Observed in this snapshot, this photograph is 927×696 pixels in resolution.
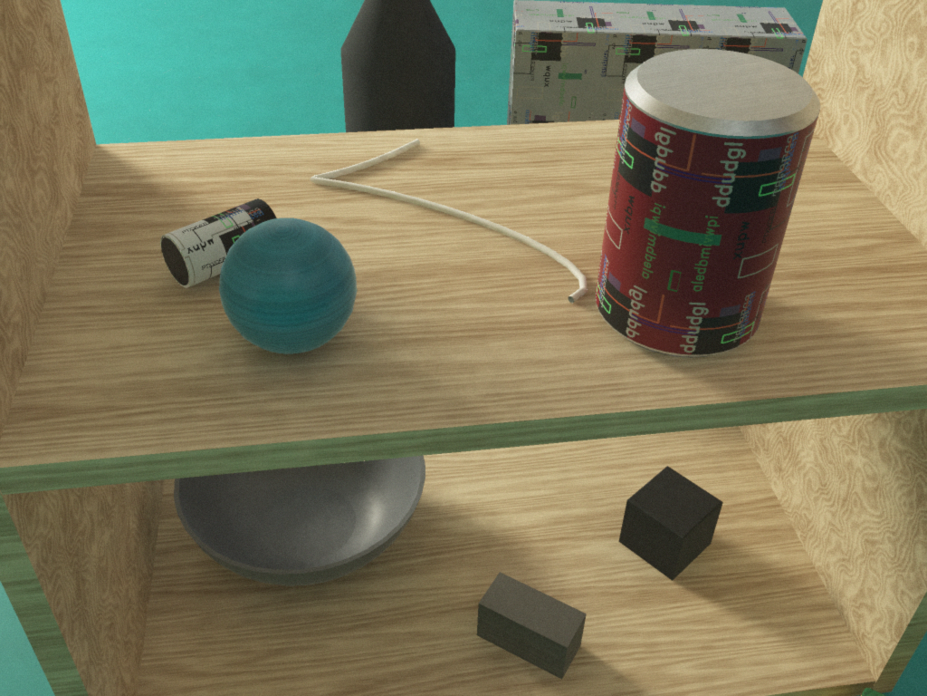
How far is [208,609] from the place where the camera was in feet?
1.898

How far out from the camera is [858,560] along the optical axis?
560 millimetres

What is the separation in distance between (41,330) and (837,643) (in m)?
0.483

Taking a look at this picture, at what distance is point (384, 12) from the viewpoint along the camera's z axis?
673mm

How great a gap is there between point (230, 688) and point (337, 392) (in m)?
0.253

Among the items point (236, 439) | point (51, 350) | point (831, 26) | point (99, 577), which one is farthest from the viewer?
point (831, 26)

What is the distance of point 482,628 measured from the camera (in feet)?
1.839

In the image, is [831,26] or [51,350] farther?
[831,26]

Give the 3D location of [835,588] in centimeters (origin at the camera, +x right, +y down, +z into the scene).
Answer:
(23.5, 15.2, 59.0)

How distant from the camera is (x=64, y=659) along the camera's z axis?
0.421 metres

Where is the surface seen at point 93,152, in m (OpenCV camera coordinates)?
(-0.211, -0.111, 0.531)

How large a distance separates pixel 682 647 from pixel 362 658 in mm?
193

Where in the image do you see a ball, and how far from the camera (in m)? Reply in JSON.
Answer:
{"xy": [288, 285], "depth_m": 0.360}

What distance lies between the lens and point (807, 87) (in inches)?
13.98

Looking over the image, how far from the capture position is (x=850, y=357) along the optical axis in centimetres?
40.4

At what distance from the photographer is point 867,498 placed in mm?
544

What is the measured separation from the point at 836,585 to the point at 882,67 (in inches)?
12.32
